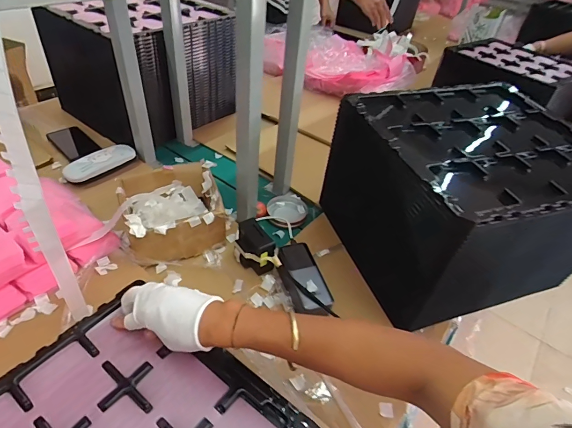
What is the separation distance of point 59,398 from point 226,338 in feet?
0.692

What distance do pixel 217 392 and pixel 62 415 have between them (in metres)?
0.171

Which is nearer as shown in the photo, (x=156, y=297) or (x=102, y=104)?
(x=156, y=297)

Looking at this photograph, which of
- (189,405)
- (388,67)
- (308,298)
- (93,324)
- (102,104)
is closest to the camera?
(189,405)

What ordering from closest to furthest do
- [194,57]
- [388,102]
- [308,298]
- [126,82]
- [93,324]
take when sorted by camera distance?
[93,324], [308,298], [388,102], [126,82], [194,57]

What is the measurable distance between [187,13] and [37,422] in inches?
37.09

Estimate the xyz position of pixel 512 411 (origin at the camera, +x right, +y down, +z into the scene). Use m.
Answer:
(0.170, 0.149, 0.274)

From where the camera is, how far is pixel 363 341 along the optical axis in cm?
36.6

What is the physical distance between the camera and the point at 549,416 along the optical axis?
259 mm

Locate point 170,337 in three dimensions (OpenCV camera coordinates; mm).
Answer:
(-134, 143, 422)

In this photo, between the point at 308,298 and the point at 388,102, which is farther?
the point at 388,102

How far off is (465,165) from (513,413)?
34.1cm

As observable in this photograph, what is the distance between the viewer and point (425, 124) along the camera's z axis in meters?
0.587

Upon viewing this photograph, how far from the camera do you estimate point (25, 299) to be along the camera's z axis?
0.557m

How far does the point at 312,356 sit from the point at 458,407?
0.142m

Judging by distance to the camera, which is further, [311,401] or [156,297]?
[311,401]

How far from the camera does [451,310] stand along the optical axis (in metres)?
1.054

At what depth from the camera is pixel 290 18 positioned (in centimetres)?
61.2

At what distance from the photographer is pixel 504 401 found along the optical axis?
0.285 m

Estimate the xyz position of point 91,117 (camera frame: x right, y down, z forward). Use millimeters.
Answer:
(-571, -283, 1072)

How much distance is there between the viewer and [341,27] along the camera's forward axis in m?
2.158

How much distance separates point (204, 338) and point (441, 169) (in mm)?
389

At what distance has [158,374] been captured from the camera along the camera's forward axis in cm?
44.9
